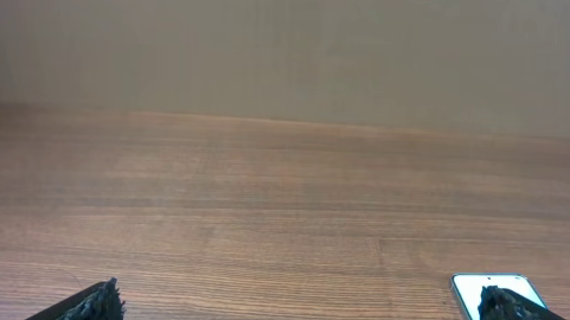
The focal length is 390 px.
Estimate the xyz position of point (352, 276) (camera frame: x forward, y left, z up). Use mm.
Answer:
(333, -60, -103)

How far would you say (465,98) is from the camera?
0.597 meters

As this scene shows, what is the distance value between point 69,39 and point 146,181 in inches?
11.76

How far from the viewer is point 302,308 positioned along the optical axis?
30.3 cm

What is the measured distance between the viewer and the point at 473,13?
1.758 feet

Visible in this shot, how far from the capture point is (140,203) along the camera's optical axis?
423 mm

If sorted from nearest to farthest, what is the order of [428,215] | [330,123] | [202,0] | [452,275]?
[452,275] → [428,215] → [202,0] → [330,123]

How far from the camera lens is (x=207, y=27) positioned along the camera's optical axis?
22.66 inches

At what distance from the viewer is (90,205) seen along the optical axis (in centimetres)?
41.7

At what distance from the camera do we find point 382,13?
0.547 metres

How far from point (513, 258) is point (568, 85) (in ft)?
1.234

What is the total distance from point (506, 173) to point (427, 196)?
0.144 meters

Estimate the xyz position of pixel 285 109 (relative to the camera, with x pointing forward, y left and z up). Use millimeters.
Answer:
(628, -1, 81)

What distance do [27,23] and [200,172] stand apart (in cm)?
37.0

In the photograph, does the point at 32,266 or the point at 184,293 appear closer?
the point at 184,293

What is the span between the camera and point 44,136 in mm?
554

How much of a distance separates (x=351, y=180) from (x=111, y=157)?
1.018ft

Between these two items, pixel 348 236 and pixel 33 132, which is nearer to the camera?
pixel 348 236

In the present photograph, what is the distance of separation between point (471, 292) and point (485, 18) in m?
0.411

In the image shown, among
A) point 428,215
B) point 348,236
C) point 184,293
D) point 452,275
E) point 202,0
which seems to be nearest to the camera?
point 184,293

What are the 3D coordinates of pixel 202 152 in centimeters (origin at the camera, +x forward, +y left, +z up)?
(53.0, 11.1, 1.0)

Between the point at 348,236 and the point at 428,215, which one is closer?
the point at 348,236

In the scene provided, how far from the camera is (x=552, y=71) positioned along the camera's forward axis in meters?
0.566
